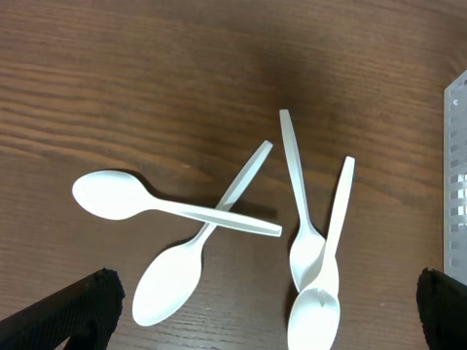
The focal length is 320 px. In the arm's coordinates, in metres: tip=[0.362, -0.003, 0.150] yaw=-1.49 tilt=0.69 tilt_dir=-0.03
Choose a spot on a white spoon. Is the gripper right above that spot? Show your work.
White spoon: at (169, 280)
Where the gripper would land: (245, 263)
Gap right in the picture: about -0.055 m
Gap up in the picture: about -0.013 m
Picture right, in the arm's axes = (cos(yaw), sin(yaw)) = (cos(-1.49), sin(-1.49)) = (0.081, -0.997)
Picture up, in the arm's axes = (-sin(yaw), cos(yaw)) = (0.997, 0.081)
Move = gap right * picture right + gap up * picture up = -0.055 * (0.081, -0.997) + (-0.013) * (0.997, 0.081) = (-0.017, 0.054) m
New position = tip + move = (0.362, -0.003) + (-0.017, 0.054) = (0.345, 0.051) m
Distance to move = sqrt((-0.017)^2 + 0.054^2) = 0.057 m
Lined up (within 0.02 m)? 0.057 >= 0.02, so no
